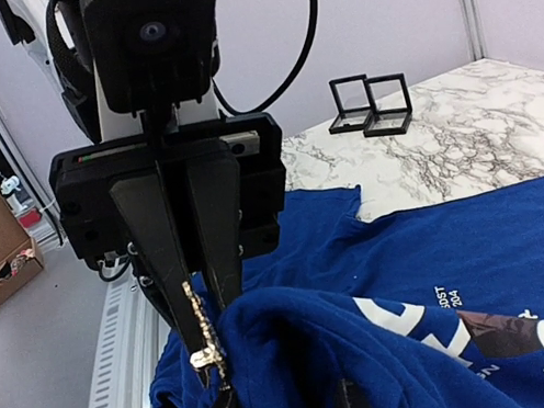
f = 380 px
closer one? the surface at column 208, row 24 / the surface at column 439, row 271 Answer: Of the surface at column 208, row 24 and the surface at column 439, row 271, the one in front from the camera's view is the surface at column 208, row 24.
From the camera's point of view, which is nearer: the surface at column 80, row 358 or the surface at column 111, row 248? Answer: Of the surface at column 80, row 358 and the surface at column 111, row 248, the lower depth value goes to the surface at column 111, row 248.
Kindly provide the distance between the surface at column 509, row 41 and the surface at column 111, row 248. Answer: Measured in 3D, the distance from the surface at column 509, row 41 to the surface at column 111, row 248 is 846 mm.
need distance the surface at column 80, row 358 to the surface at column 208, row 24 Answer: Straight-line distance, the surface at column 80, row 358 to the surface at column 208, row 24: 421 mm.
